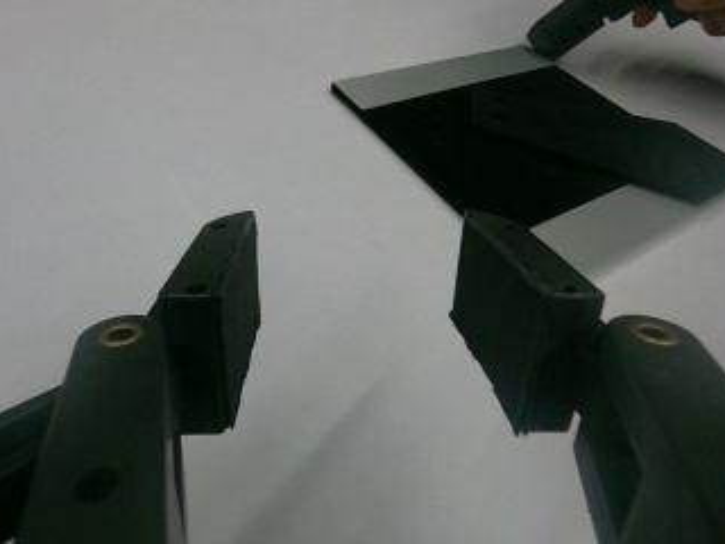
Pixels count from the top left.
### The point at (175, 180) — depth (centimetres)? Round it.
21 centimetres

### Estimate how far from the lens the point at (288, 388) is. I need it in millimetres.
155 millimetres

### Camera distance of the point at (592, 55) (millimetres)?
380 millimetres

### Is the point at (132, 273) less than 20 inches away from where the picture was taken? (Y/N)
Y

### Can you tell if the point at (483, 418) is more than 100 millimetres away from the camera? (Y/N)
Y

